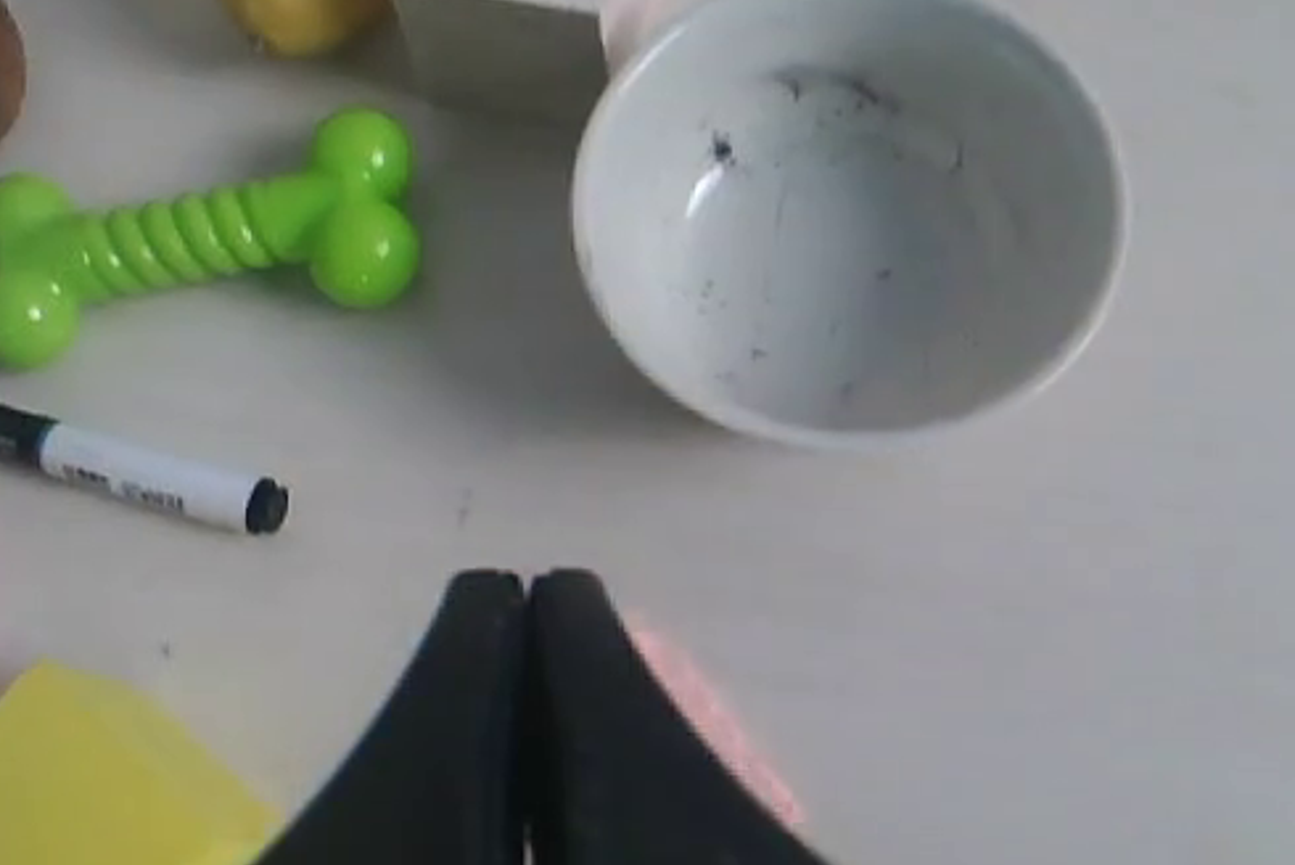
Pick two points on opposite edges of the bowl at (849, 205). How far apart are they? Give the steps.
True size ≈ 12.5 cm
Edges: (574, 208), (1124, 208)
Size in the image = 1124 - 574 = 550 px
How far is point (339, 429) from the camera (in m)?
0.366
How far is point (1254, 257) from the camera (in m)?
0.345
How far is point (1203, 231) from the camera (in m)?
0.350
